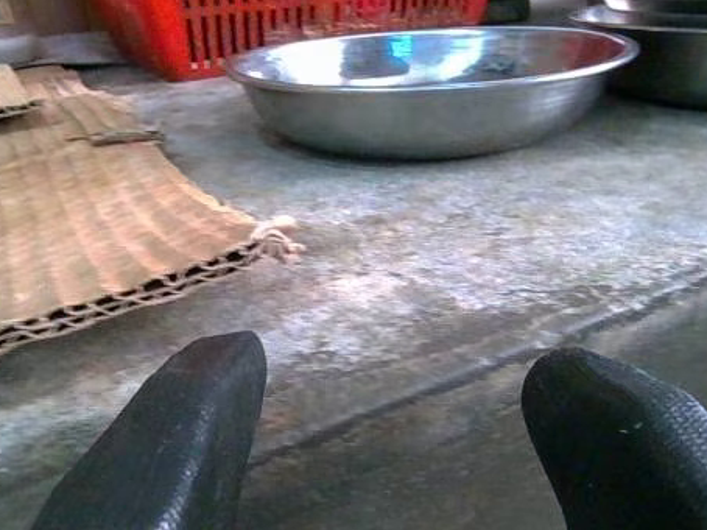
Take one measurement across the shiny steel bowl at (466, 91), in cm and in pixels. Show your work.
Physical size ≈ 12.2 cm
Edges: (254, 104), (603, 84)
Size in pixels = √((603 - 254)² + (104 - 84)²) = 350 px
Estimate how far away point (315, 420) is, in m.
0.105
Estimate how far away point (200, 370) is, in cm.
9.2
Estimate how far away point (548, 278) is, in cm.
14.0
